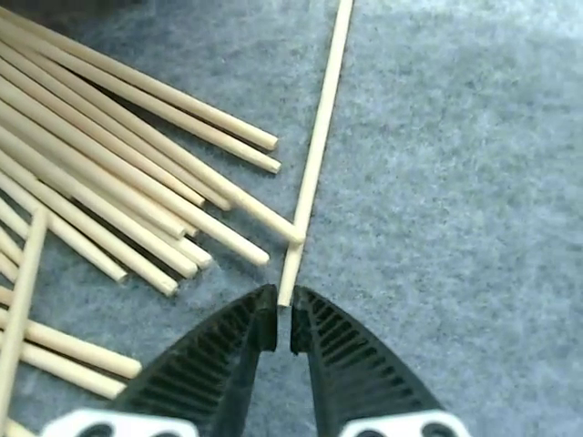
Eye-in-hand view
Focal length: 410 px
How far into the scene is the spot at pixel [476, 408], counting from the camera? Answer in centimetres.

13.8 cm

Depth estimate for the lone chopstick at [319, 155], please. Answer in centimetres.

15.7 cm

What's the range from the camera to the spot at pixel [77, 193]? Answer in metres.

0.150 m

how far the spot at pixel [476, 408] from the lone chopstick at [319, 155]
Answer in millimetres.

104 mm

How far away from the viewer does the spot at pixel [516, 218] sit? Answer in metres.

0.154 m

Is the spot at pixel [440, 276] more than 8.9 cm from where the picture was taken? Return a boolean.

true

